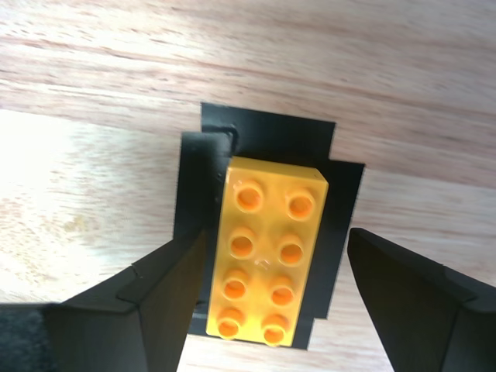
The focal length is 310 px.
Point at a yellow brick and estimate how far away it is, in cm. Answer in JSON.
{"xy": [273, 201], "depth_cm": 9.7}
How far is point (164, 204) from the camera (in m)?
0.121
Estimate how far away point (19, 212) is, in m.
0.124
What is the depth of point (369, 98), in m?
0.109
